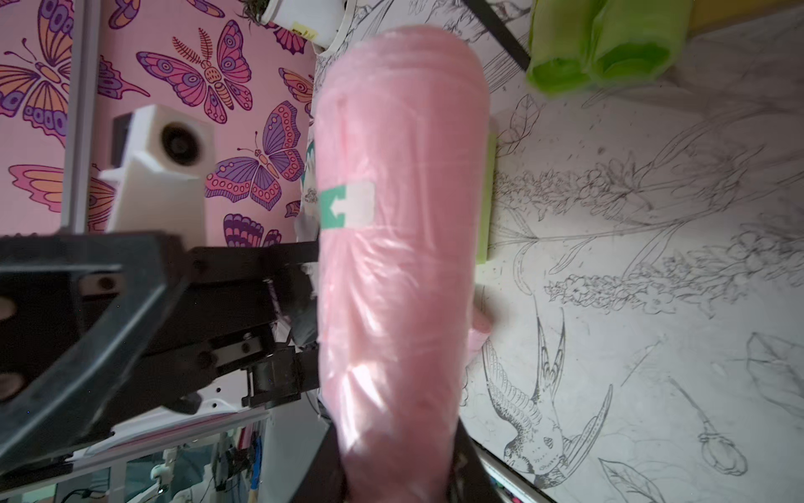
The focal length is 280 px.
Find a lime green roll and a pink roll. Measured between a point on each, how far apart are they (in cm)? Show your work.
Lime green roll: at (637, 28), depth ≈ 17.7 cm
Pink roll: at (403, 100), depth ≈ 6.1 cm
Offset across the image ≈ 18.0 cm
Depth offset = 17.7 - 6.1 = 11.6 cm
Total distance = sqrt(offset across the image^2 + depth offset^2) = sqrt(18.0^2 + 11.6^2) = 21.4 cm
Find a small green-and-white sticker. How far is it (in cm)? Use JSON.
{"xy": [347, 201], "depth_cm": 6.7}
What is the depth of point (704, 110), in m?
0.20
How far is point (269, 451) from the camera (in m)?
0.74
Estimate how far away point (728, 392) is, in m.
0.18
